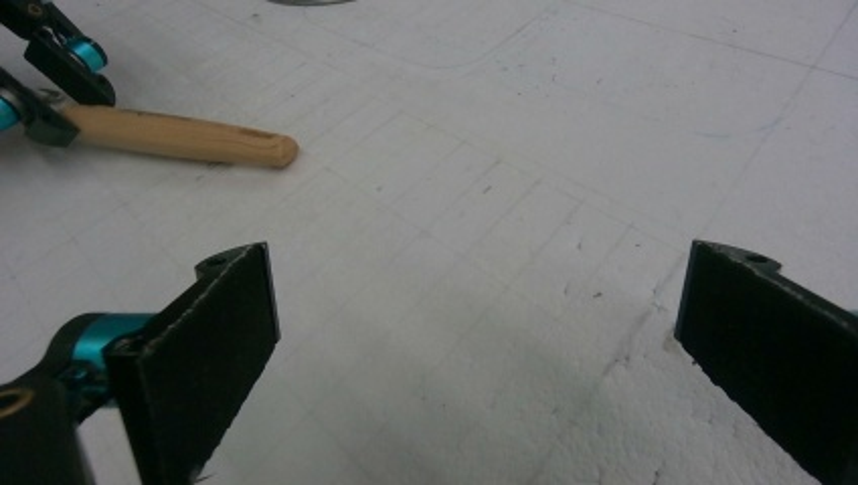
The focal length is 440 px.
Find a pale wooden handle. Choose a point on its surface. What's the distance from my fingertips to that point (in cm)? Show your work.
Where the fingertips would meet: pixel (463, 275), depth ~ 11.2 cm
Pale wooden handle: pixel (164, 136), depth ~ 19.2 cm
Forward = object depth - fingertip depth = 19.2 - 11.2 = 8.0 cm
Right of the fingertips ~ -12.5 cm
Down from the fingertips ~ -5.6 cm
Straight-line distance = sqrt(forward**2 + right**2 + down**2) = sqrt(8.0**2 + (-12.5)**2 + (-5.6)**2) = 15.9 cm
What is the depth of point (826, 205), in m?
0.156
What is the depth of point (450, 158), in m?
0.183
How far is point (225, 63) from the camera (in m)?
0.254
